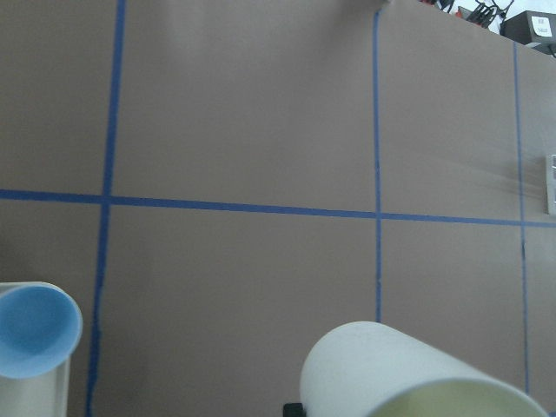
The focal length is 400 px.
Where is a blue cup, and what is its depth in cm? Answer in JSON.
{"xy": [41, 321], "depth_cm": 40.2}
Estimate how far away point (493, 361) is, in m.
0.748
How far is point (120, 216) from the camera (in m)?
0.455
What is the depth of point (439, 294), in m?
0.693
